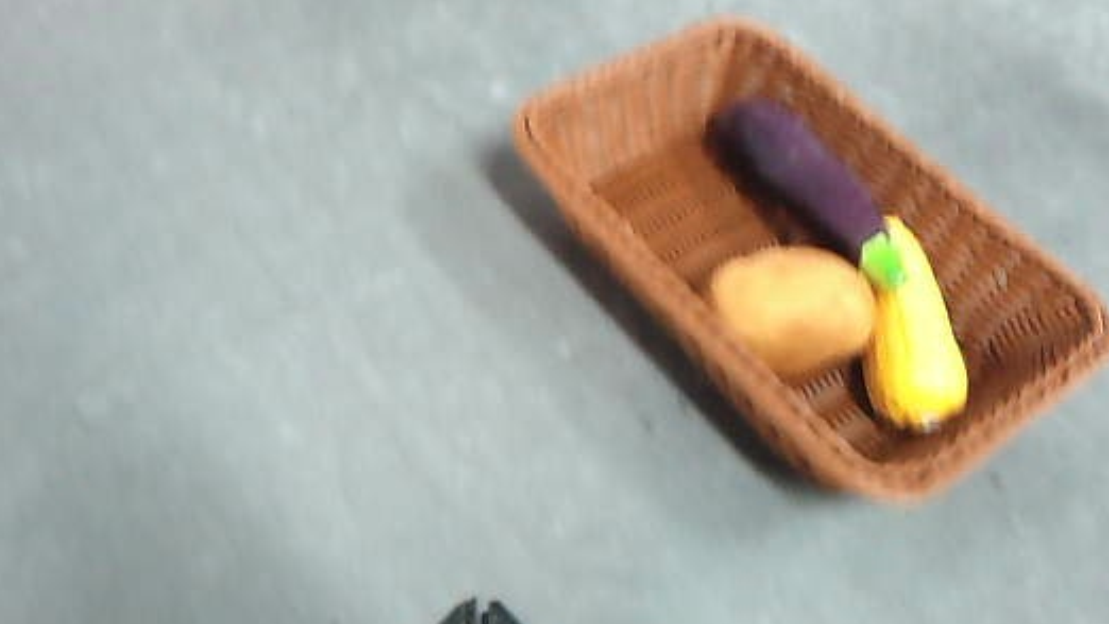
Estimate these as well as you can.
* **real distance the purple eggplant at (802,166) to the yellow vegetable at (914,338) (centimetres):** 12.4
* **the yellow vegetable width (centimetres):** 3.8
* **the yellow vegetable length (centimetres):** 10.2
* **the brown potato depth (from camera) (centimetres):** 48.4
